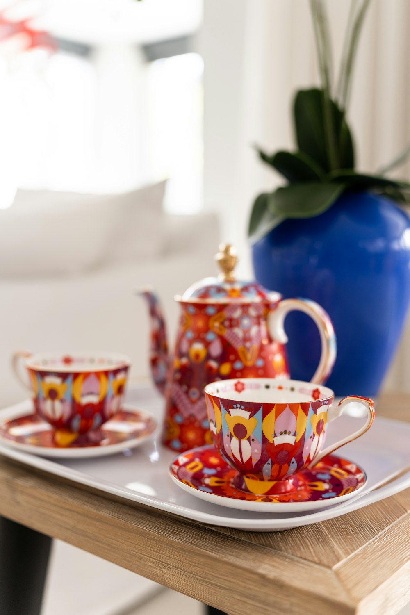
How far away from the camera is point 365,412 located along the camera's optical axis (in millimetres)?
718

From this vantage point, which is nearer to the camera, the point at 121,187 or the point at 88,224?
the point at 88,224

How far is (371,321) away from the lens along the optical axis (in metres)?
0.75

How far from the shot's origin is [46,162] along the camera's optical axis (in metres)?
4.35

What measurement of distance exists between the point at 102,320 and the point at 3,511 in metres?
0.59

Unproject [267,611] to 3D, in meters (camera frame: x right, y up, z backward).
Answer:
(0.03, -0.17, -0.31)

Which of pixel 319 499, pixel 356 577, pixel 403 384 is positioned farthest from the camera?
pixel 403 384

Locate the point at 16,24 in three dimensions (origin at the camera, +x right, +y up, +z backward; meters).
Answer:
(-1.17, 1.75, -3.58)

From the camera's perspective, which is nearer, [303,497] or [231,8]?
[303,497]

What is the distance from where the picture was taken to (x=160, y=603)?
1.08m

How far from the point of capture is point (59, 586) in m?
0.91

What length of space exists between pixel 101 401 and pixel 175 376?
8cm

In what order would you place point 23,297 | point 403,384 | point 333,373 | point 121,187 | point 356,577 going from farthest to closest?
point 121,187 → point 403,384 → point 23,297 → point 333,373 → point 356,577

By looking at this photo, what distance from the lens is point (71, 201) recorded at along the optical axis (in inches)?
44.2

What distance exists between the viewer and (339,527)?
1.25 feet

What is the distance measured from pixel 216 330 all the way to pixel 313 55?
4.68 ft

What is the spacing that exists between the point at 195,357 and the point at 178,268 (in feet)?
2.29

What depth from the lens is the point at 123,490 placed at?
422mm

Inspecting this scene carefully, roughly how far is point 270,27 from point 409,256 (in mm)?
1159

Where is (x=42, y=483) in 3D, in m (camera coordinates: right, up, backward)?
(-0.13, -0.14, -0.47)

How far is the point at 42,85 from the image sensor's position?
13.6 feet

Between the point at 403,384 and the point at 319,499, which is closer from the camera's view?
the point at 319,499

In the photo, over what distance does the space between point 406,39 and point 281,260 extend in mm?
1064
